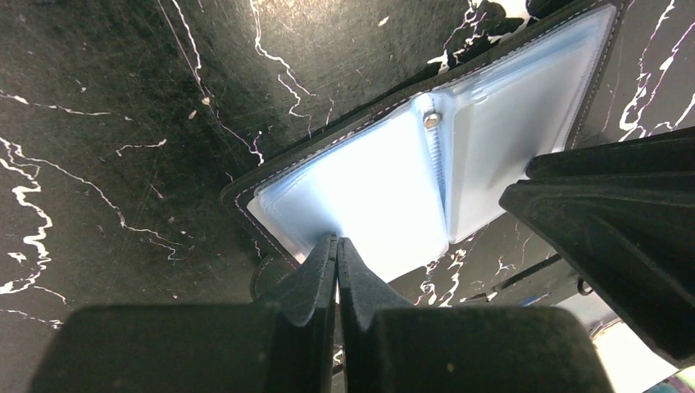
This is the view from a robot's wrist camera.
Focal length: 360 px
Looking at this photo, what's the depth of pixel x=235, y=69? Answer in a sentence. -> From the lens, pixel x=235, y=69 is about 0.094 m away.
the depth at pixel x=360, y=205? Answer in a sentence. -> Relative to the camera, pixel x=360, y=205 sits at a depth of 0.143 m.
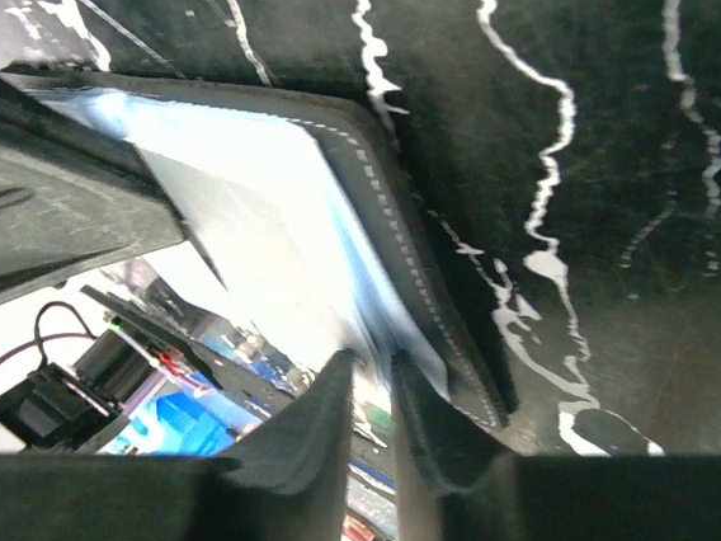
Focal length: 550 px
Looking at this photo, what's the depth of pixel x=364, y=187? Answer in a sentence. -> From the lens, pixel x=364, y=187 is about 0.088 m away.
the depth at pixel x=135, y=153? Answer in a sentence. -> Relative to the camera, pixel x=135, y=153 sits at a depth of 0.140 m.
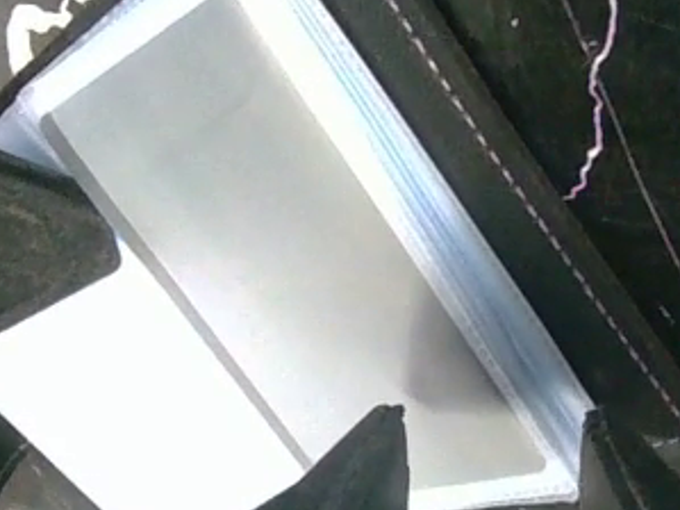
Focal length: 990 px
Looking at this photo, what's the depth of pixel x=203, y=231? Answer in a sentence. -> From the lens, pixel x=203, y=231 is about 0.165 m away.
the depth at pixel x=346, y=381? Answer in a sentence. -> Relative to the camera, pixel x=346, y=381 sits at a depth of 0.167 m.
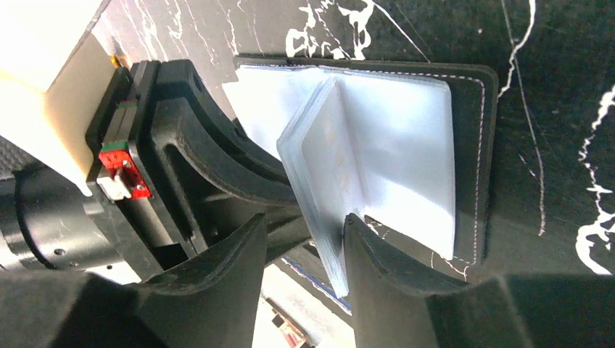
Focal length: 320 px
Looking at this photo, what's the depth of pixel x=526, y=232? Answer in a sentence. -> From the lens, pixel x=526, y=232 is about 0.128 m away.
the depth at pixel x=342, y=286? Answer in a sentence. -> Relative to the camera, pixel x=342, y=286 sits at a depth of 0.145 m.
